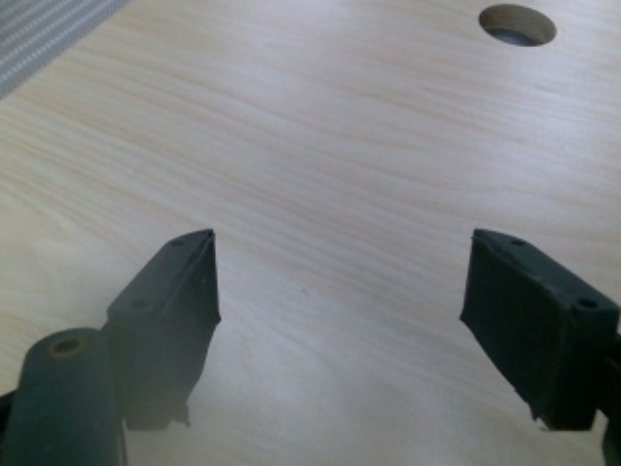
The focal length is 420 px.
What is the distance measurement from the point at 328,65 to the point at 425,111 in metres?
0.07

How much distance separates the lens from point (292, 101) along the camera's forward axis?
231mm

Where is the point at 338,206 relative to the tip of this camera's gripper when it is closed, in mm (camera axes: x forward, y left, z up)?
(81, -5, 18)

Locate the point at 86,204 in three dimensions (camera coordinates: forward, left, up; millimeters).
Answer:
(191, 103, 13)

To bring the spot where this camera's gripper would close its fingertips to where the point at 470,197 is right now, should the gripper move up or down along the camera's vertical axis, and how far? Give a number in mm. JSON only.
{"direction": "up", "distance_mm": 23}

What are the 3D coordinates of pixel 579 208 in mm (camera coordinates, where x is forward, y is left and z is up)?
(195, -125, 11)

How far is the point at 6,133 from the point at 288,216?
15.6 cm

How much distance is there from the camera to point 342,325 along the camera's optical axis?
0.16 metres

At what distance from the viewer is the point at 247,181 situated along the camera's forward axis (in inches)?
7.87

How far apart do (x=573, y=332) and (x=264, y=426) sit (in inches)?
4.19

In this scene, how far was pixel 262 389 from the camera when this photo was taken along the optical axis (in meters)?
0.15

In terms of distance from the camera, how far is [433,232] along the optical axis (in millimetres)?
187

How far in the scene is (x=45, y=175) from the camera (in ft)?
0.66

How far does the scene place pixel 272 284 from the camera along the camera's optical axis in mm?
171

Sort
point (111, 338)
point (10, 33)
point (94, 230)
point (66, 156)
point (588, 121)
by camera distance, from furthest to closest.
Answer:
point (10, 33) > point (588, 121) > point (66, 156) > point (94, 230) > point (111, 338)

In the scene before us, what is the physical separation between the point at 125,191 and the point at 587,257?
20.8 centimetres

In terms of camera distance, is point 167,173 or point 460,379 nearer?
point 460,379

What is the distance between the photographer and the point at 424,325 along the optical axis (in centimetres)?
16.3

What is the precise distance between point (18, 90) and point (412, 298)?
23.9 centimetres

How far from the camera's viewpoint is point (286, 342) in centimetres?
15.8

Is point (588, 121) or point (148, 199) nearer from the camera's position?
point (148, 199)

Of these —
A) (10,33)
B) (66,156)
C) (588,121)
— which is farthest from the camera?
(10,33)

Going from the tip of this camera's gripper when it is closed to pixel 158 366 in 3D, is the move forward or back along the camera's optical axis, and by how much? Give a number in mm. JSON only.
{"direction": "back", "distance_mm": 44}

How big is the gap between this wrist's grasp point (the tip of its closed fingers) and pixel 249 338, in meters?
0.07

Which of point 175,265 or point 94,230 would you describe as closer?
point 175,265

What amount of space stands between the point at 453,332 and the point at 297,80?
161 mm

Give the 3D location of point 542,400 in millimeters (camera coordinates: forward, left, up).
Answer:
(74, -41, -29)
